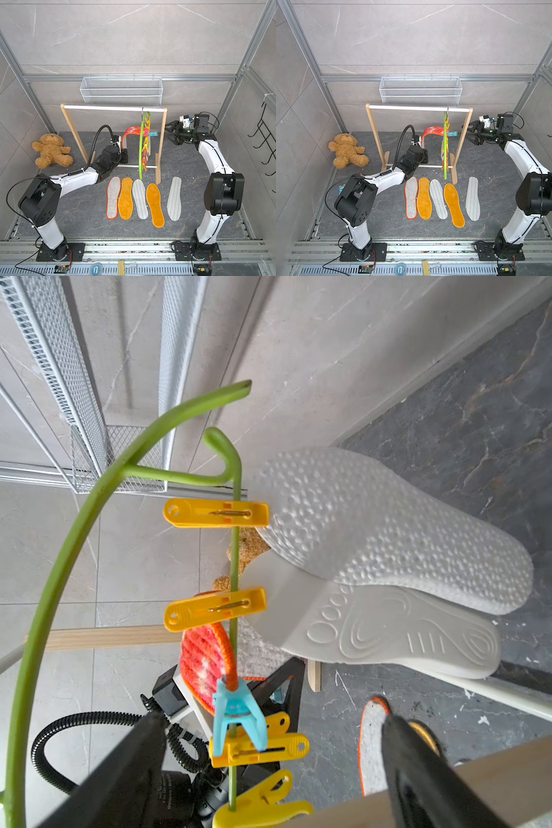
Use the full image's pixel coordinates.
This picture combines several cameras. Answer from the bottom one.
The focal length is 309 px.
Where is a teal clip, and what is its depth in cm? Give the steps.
Location: (234, 715)
Opposite edges: (214, 716), (265, 716)
Size in the image = 265 - 214 = 51 px
Physical size: about 2.7 cm
Depth = focal length * physical size / size in the image = 309 * 2.7 / 51 = 16.4 cm
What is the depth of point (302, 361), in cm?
37.5
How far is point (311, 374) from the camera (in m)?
0.396
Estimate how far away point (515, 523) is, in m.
0.279
